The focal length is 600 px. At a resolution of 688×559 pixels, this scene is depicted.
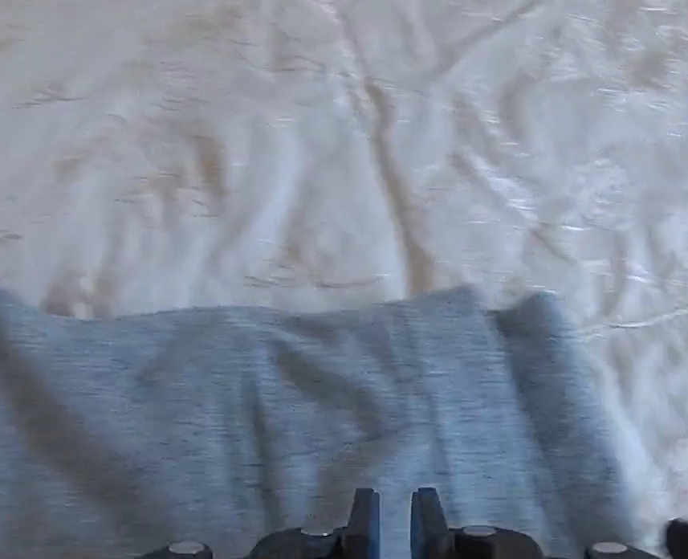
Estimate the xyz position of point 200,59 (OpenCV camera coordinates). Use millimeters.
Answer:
(-107, -165, 418)

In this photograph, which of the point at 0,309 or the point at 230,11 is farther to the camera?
the point at 230,11

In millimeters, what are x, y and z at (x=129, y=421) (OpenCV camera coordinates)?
(-103, 64, 269)

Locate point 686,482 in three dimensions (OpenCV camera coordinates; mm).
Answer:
(166, 94, 246)

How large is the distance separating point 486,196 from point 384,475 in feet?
0.572

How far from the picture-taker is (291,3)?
455mm

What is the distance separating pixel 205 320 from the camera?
29.7cm

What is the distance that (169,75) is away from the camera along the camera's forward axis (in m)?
0.410

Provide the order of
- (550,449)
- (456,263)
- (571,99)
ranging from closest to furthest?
(550,449) < (456,263) < (571,99)

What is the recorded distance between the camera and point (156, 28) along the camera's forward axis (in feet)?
1.468

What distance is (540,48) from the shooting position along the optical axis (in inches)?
16.71

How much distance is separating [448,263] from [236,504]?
0.163 metres

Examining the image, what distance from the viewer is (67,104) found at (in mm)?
400

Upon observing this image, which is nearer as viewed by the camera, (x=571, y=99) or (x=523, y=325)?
(x=523, y=325)

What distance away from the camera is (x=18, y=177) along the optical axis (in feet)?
1.194

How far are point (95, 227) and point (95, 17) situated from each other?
255 millimetres

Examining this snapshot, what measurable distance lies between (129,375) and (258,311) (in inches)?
2.84

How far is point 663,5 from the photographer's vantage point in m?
0.474

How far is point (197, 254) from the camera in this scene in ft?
1.058

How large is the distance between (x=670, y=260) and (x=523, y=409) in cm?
14.1

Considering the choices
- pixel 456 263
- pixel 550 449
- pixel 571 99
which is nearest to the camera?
pixel 550 449

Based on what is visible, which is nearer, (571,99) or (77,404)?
(77,404)

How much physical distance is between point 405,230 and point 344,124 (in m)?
0.092
